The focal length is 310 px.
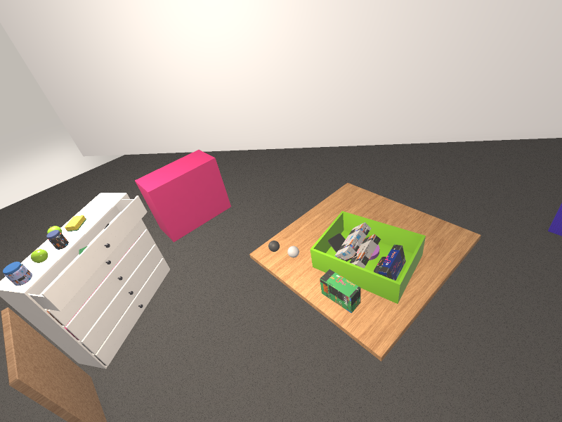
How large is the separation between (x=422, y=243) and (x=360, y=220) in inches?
11.79

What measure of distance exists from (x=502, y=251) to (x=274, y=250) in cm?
187.2

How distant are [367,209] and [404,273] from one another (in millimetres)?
573

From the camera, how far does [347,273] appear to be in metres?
1.311

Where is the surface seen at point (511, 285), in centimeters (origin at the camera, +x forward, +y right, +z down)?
(208.3, 156.4, 50.2)

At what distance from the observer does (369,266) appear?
1.389 m

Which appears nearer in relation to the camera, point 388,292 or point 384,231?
point 388,292

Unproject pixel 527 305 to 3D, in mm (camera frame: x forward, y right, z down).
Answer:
(1955, 1570, 601)

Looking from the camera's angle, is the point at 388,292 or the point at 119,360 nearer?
the point at 388,292

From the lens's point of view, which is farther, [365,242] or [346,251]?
[365,242]

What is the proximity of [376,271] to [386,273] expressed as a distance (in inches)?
3.33

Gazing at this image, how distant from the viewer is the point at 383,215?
1.646m

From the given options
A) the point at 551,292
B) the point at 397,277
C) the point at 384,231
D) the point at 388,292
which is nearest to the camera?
the point at 388,292

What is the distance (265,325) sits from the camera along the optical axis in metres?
2.146

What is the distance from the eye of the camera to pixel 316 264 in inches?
55.51

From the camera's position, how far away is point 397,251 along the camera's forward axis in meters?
1.305

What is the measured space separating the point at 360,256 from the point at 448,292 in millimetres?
1215

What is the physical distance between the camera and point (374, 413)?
1.631 m

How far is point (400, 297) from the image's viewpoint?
1.221 meters

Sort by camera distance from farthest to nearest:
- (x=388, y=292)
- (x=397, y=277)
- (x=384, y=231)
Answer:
(x=384, y=231)
(x=397, y=277)
(x=388, y=292)

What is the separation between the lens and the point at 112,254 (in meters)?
2.097

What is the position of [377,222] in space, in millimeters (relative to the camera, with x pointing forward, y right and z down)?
(1436, 451, 54)

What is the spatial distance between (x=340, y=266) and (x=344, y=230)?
0.329 meters
